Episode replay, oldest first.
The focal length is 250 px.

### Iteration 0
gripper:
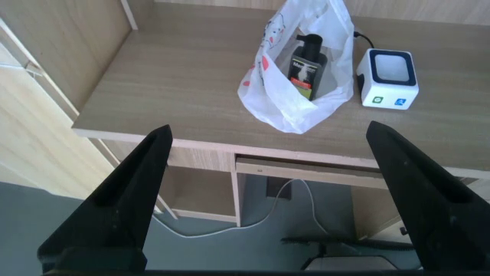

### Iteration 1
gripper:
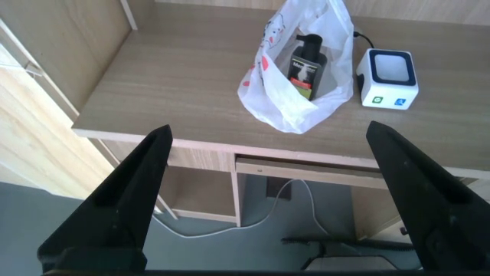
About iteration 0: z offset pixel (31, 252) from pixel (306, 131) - 22 inches
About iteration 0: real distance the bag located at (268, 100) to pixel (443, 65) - 18 inches
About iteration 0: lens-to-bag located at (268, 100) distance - 18 inches
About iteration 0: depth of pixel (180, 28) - 26 inches
